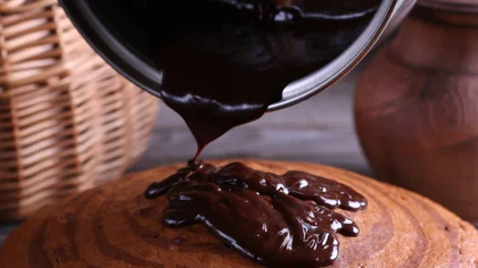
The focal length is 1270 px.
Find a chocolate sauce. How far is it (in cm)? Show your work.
Location: (262, 212)
Edges: (148, 187), (357, 231)
Span in pixels = √((357 - 148)² + (231 - 187)²) = 214 px
True span ≈ 10.3 cm
Depth = focal length · true span / span in pixels = 1270 · 10.3 / 214 = 61.1 cm
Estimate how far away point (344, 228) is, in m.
0.616
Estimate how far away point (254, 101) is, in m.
0.621
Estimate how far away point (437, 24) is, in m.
0.773
